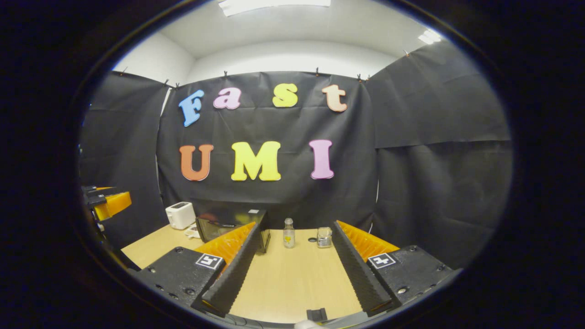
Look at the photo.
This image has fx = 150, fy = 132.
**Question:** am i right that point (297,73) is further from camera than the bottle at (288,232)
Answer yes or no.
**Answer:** yes

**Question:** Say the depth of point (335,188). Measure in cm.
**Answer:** around 97.1 cm

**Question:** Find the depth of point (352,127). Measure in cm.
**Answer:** around 100.0 cm

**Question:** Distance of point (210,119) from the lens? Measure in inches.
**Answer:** around 36.8 in

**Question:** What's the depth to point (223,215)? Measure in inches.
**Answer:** around 26.0 in

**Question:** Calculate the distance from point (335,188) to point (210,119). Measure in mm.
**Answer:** around 1094 mm

